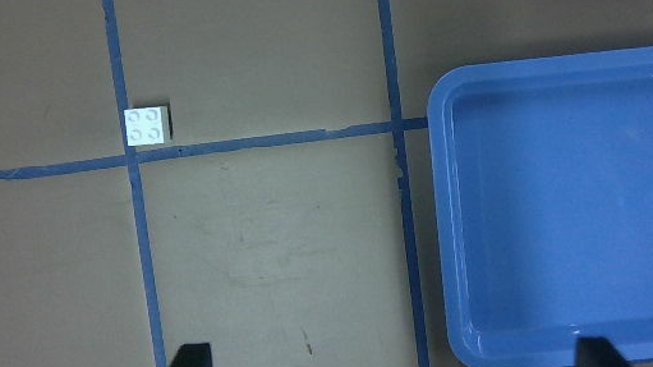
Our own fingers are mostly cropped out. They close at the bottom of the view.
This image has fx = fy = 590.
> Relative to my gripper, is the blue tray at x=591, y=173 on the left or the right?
right
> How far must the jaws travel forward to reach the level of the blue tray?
approximately 36.9 centimetres
